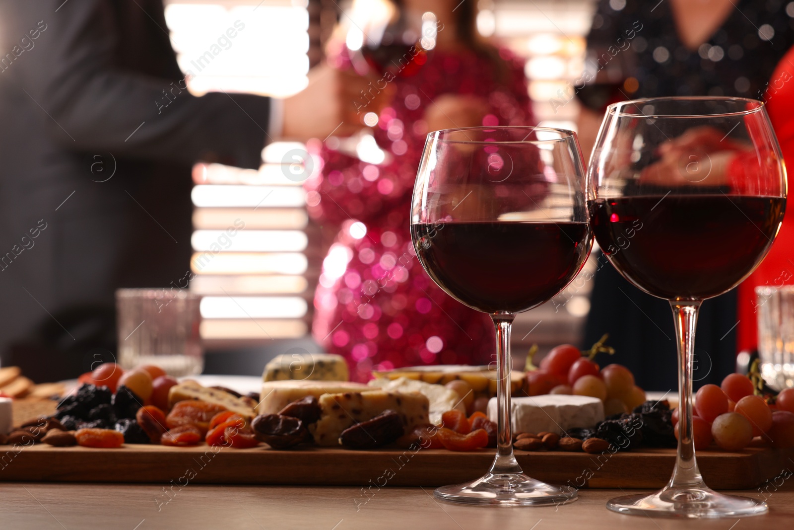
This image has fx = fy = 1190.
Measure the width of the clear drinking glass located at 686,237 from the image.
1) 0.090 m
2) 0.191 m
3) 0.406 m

1

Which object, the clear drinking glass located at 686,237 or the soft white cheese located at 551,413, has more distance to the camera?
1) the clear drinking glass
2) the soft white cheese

2

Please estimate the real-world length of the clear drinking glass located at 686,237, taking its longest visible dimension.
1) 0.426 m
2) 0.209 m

2

